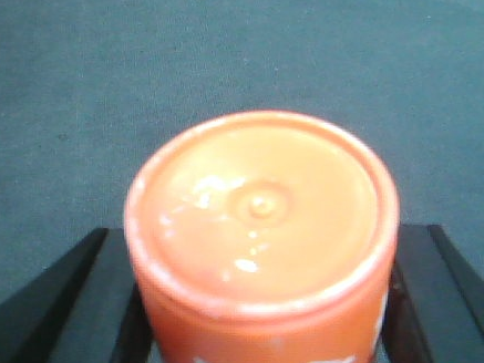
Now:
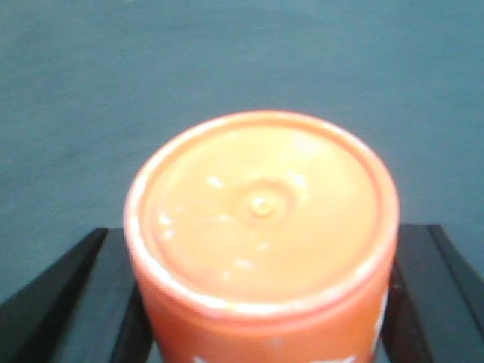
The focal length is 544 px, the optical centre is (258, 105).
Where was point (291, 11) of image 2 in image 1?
[459, 6]
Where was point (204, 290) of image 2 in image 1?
moved
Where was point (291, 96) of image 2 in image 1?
[453, 89]
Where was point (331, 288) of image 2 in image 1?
moved
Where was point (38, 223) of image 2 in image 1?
hidden
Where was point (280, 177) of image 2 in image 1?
moved
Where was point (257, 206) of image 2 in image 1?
moved
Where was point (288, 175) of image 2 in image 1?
moved
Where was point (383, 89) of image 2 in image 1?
out of view
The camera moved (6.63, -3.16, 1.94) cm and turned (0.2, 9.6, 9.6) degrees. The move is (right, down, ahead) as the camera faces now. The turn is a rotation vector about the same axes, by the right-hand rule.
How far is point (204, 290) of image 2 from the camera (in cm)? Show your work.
Match in image 1: it moved, so can't triangulate
Depth by eye ≈ 8.3 cm
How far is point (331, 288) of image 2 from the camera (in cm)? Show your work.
Match in image 1: it moved, so can't triangulate
Depth by eye ≈ 8.2 cm
